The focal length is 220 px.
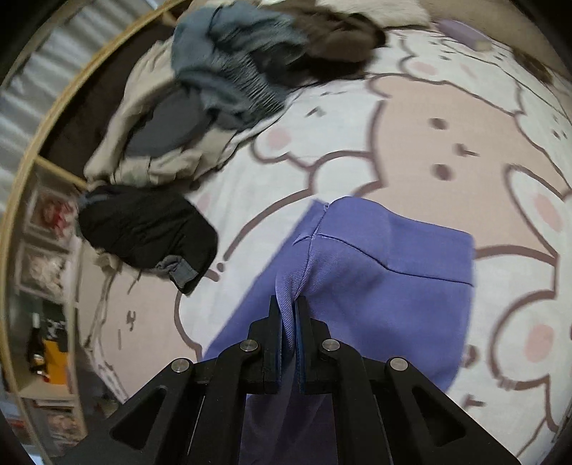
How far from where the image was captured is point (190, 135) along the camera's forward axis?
28.5cm

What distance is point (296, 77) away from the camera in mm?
320

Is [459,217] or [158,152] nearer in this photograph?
[459,217]

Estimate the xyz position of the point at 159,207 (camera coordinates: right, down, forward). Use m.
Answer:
(-0.179, -0.052, 0.266)

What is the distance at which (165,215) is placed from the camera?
264mm

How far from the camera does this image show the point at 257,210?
11.03 inches

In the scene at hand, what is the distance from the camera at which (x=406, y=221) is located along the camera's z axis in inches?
7.39

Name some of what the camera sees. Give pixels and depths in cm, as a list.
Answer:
- bed (429,142): 21.6 cm

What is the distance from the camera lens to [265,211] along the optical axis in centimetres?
27.5

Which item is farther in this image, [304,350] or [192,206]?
[192,206]

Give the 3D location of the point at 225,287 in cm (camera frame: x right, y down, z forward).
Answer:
(-7.7, 5.1, 26.1)

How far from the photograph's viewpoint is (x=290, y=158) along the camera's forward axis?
288 millimetres

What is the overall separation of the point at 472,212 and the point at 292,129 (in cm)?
27.3

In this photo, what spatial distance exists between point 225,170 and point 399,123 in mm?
271

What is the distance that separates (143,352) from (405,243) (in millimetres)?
387

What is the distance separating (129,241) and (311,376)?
314 millimetres

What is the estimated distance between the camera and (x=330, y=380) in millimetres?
65

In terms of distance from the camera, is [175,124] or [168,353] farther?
[175,124]
